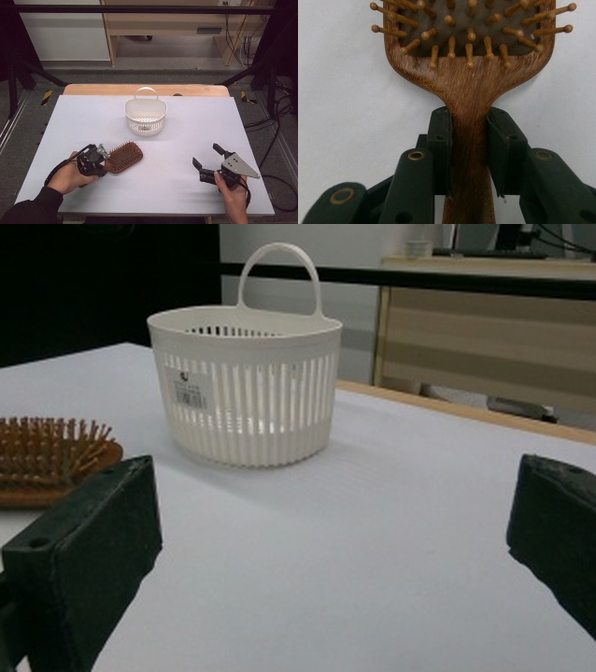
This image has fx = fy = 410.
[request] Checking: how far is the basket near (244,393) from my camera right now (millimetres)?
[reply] 278 millimetres
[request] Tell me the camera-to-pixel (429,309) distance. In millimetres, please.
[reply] 1367 millimetres
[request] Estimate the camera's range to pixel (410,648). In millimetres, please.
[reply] 172 millimetres
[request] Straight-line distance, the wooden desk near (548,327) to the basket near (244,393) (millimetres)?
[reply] 1258 millimetres
